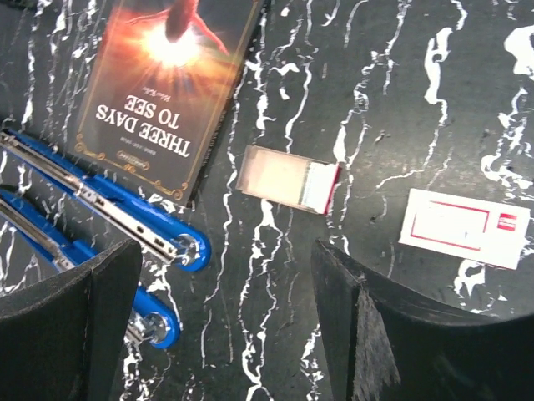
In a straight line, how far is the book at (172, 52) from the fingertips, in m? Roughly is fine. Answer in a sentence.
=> The book at (172, 52) is located 0.24 metres from the end effector's fingertips.
